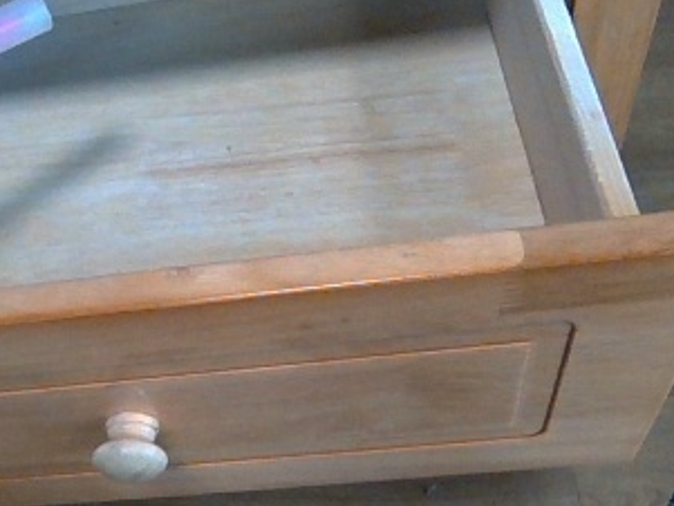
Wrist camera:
[request] Find the depth of the spot at pixel column 569, row 305.
[reply] ~10.4 inches.
[request] Which is closer: the spot at pixel column 637, row 493, the spot at pixel column 513, row 247?
[reply] The spot at pixel column 513, row 247.
[request] What's the distance from my viewpoint to the spot at pixel column 560, row 292?
[reply] ~10.1 inches.
[request] In this photo, does the spot at pixel column 70, row 202 lie less than 40 inches from the point the shot was taken from? (Y/N)
[reply] Y.
[request] Tell me the distance from the viewpoint to the spot at pixel column 314, row 448.
[reply] ~12.8 inches.
[request] Tell me the distance from the camera to the spot at pixel column 23, row 363.
[reply] ~10.4 inches.
